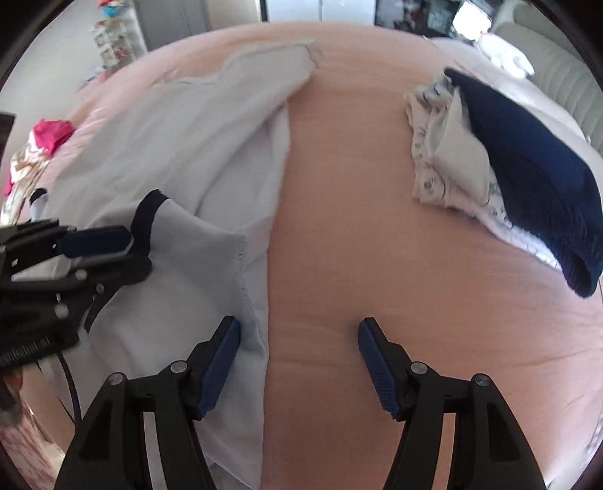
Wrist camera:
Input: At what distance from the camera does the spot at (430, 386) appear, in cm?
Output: 6.1
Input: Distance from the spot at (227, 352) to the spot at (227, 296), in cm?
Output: 3.0
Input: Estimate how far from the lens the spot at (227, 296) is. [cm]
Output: 11.3
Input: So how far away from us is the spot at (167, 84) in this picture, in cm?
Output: 19.2
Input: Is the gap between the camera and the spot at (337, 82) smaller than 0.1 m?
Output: nope
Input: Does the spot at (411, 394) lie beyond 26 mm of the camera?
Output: yep
